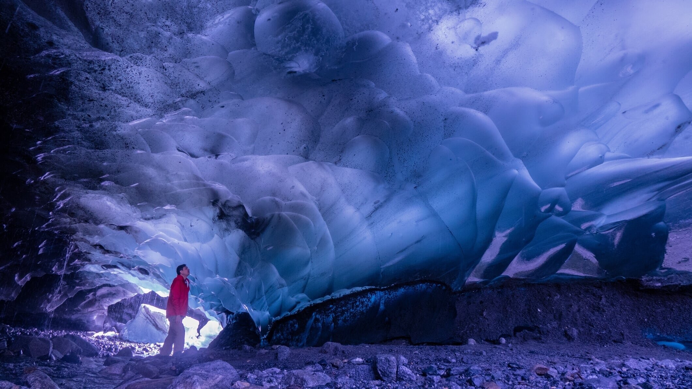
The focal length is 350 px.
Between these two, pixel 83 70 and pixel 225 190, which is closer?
pixel 83 70

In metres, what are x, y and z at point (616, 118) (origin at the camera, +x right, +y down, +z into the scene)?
(2.35, -0.66, 3.02)

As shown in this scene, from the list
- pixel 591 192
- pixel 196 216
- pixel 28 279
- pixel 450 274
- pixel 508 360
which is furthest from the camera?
pixel 28 279

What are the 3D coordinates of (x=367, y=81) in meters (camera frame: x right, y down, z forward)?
(0.20, -1.05, 3.22)

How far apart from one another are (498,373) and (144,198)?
450 centimetres

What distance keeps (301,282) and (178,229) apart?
2.13 metres

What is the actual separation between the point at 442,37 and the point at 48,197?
221 inches

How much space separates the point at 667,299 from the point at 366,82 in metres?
3.63

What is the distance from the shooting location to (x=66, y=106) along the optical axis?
336 cm

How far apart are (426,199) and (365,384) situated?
2.00 metres

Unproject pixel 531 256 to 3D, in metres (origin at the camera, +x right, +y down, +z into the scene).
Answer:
(1.99, 0.66, 3.71)

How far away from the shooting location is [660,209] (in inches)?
126

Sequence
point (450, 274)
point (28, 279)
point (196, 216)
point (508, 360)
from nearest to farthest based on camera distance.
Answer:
point (508, 360)
point (450, 274)
point (196, 216)
point (28, 279)

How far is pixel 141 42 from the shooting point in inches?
113

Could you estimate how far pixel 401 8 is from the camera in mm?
2861

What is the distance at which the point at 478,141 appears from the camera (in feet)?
11.0

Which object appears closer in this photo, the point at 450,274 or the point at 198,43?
the point at 198,43

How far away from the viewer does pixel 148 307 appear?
28.8ft

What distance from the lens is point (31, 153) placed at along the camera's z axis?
13.6ft

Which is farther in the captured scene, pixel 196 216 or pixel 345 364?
pixel 196 216

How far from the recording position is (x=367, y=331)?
161 inches

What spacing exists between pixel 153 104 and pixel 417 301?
11.3 ft

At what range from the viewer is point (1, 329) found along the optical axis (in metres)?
5.65
